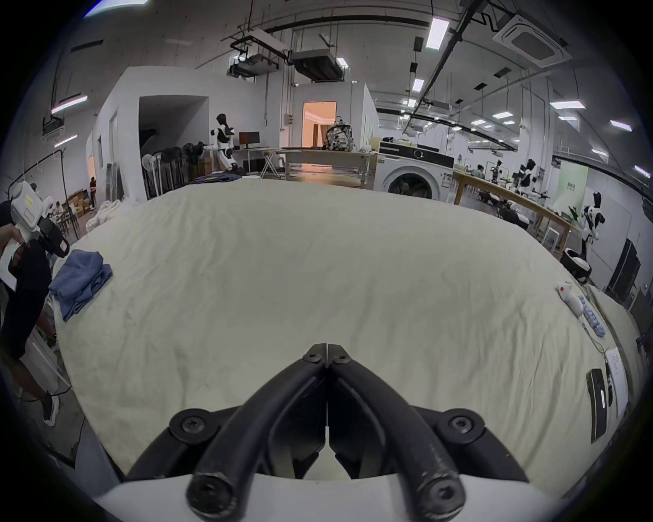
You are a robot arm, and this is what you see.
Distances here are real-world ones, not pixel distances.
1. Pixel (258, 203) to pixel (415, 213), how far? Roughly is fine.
22 inches.
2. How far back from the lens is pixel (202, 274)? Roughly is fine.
12 inches.
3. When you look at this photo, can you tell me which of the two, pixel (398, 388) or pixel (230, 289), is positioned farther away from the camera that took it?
Pixel (230, 289).
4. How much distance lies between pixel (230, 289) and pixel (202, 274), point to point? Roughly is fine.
3 inches.
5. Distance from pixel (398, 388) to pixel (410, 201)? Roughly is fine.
31 inches.
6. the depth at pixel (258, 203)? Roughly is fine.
24 inches.
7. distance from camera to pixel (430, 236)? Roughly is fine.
18 inches.
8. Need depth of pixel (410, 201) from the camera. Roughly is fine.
31 inches.
